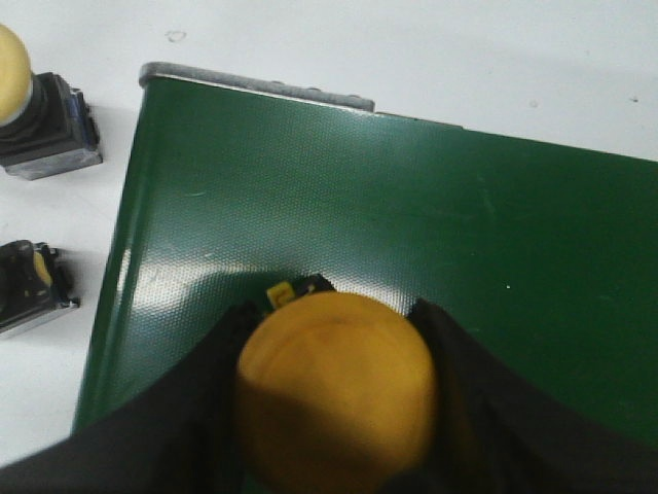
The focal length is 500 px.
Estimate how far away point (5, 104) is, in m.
0.159
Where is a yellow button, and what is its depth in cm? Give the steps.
Location: (14, 61)
Edge pixels: (15, 34), (15, 117)
Size in the image = 117 - 34 = 83 px
Actual size ≈ 2.6 cm
Distance = focal length * actual size / size in the image = 500 * 2.6 / 83 = 15.7 cm
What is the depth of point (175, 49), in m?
0.244
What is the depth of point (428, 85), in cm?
25.6
